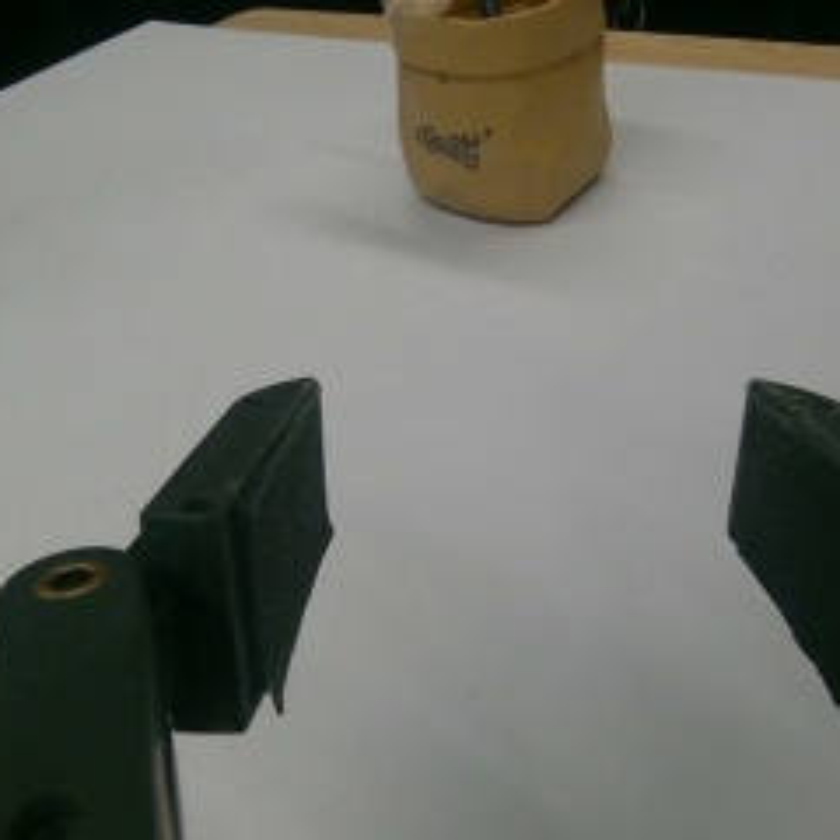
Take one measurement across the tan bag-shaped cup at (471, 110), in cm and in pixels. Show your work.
Actual size: about 7.7 cm
Endpoints: (400, 110), (603, 110)
Apparent size = 603 - 400 = 203 px
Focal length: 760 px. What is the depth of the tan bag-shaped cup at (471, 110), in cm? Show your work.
Depth = focal length * actual size / apparent size = 760 * 7.7 / 203 = 28.8 cm
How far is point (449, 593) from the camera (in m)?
0.185
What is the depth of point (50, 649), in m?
0.061
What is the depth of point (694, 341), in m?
0.236
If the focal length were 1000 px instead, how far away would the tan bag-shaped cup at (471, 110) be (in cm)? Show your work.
Depth = focal length * actual size / apparent size = 1000 * 7.7 / 203 = 37.9 cm
